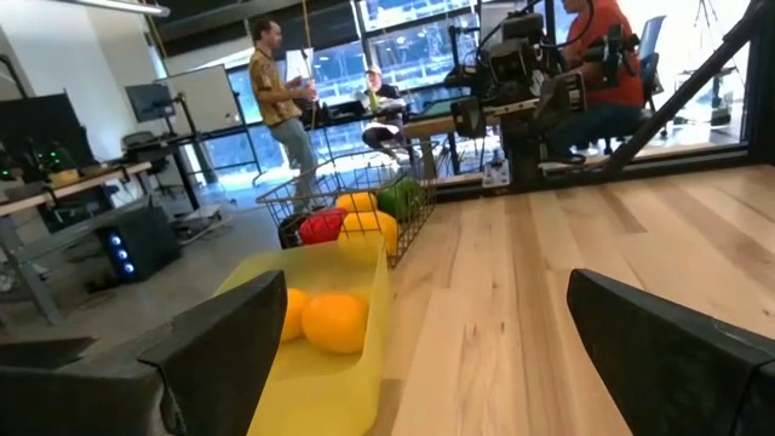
what move, relative to the hand itself, reaches the yellow tray at (319, 401) Answer: Left 6.1 centimetres / down 15.5 centimetres / forward 11.7 centimetres
